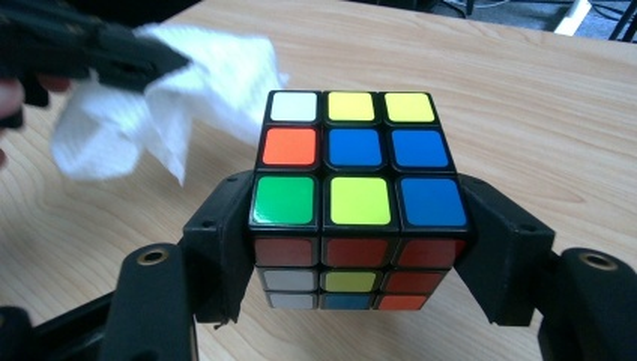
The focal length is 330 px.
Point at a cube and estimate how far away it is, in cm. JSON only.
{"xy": [359, 197], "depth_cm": 7.4}
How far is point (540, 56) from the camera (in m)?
0.279
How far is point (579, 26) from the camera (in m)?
1.352
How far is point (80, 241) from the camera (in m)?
0.221
